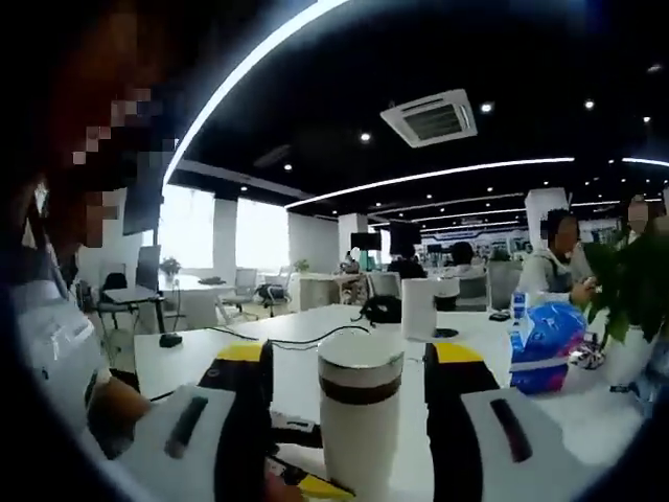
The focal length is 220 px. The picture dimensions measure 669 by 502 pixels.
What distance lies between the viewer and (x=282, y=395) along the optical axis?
0.358m

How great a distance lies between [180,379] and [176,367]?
6.7cm

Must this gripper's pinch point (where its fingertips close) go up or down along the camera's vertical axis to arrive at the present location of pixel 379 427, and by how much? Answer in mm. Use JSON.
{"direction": "down", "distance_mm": 66}

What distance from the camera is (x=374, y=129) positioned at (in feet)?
9.772

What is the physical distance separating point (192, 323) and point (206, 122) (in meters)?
2.863

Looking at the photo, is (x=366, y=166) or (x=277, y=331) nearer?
(x=277, y=331)

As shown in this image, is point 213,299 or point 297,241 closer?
point 213,299

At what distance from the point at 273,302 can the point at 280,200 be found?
3599 mm

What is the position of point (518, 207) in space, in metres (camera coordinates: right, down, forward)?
(4.737, -1.052, 4.635)

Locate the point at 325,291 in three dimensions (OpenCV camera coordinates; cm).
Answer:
(-39.5, 85.1, 406.5)

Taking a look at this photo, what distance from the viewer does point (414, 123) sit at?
2374 mm

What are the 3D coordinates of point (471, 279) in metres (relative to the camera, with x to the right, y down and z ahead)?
(1.212, 0.328, 1.874)

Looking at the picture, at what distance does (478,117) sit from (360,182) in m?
3.084

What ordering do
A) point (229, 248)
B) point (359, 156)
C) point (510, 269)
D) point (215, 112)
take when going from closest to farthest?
point (510, 269) < point (215, 112) < point (359, 156) < point (229, 248)

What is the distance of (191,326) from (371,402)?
3.084 metres

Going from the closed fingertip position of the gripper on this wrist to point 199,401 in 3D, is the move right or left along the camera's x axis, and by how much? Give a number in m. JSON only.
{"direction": "left", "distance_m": 0.060}

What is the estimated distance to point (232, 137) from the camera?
2937 mm

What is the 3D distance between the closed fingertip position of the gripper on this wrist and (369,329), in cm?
77.2

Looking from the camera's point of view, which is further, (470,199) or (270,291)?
(470,199)

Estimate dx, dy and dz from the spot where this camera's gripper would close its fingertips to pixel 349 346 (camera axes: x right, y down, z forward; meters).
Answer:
(-0.009, 0.013, 0.010)

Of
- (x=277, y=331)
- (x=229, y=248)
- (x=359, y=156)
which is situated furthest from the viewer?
(x=229, y=248)

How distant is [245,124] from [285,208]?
3.495 metres

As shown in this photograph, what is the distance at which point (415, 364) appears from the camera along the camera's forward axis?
19.57 inches

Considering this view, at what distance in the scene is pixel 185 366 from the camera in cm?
38.7

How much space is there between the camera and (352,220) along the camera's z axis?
5.787m

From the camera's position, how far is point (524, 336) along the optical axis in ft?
0.919

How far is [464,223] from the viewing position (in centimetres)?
520.2
